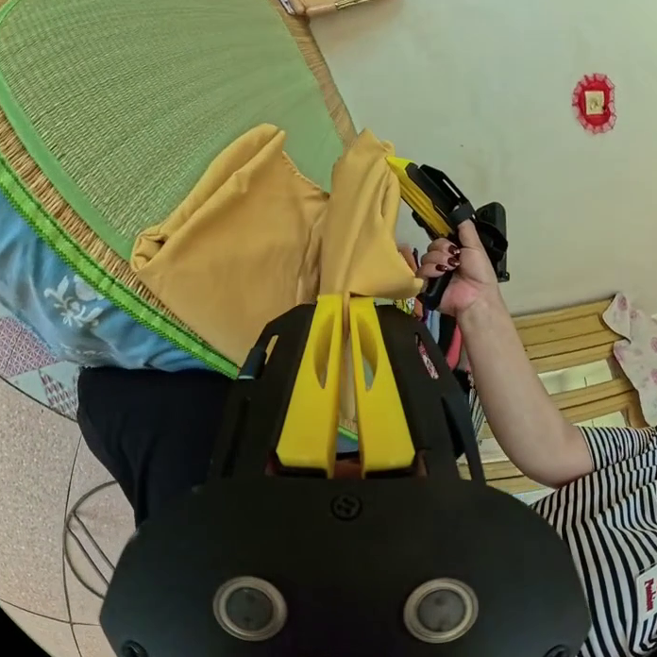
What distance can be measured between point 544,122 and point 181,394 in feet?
4.847

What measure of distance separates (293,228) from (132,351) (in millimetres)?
294

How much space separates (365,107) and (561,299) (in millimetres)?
2002

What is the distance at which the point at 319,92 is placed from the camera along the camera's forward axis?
2.029 ft

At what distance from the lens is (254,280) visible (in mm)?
322

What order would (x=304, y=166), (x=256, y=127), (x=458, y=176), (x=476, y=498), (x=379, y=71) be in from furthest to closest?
(x=458, y=176), (x=379, y=71), (x=304, y=166), (x=256, y=127), (x=476, y=498)

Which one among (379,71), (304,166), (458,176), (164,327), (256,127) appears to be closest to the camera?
(164,327)

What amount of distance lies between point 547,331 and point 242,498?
2.327 m

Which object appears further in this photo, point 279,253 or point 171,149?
point 279,253

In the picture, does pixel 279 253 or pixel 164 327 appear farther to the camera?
pixel 279 253

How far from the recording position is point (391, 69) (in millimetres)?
679

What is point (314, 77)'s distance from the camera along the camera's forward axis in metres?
0.587

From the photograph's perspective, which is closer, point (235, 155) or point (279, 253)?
point (235, 155)

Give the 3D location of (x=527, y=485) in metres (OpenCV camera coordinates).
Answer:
(1.294, 1.093, 1.293)

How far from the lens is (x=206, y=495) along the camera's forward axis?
5.3cm

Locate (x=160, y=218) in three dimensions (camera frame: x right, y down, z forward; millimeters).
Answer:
(-162, -100, 211)

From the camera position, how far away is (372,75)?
0.717 metres

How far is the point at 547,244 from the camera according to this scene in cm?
121.0

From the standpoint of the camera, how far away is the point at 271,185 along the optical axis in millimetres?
361

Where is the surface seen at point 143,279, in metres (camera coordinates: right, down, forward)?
(-0.154, -0.037, 0.188)

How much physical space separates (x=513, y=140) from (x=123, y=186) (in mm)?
1344

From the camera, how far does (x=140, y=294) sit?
191mm

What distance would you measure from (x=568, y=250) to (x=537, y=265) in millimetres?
241
